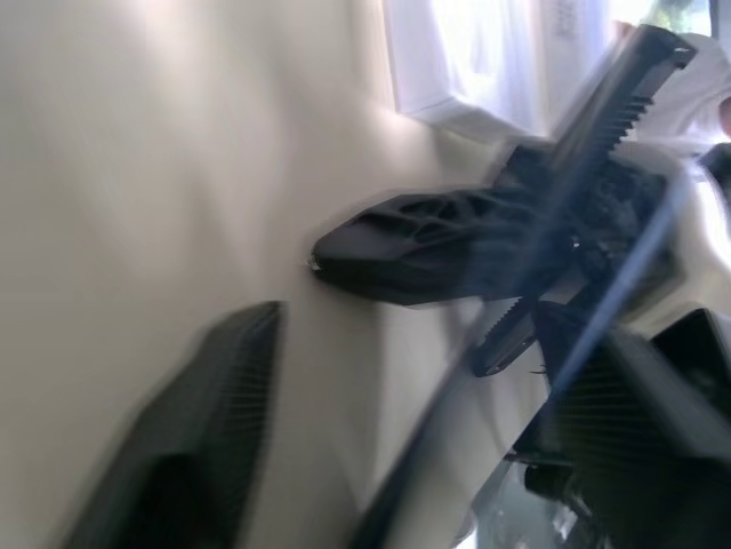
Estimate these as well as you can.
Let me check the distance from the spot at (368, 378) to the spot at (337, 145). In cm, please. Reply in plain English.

Taking depth into account, the spot at (368, 378) and the spot at (337, 145) are 6.5 cm apart.

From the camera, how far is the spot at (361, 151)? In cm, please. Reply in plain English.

The spot at (361, 151) appears at a camera distance of 13.3 cm.

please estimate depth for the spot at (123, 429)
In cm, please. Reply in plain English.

Looking through the camera, the spot at (123, 429) is about 7.2 cm away.

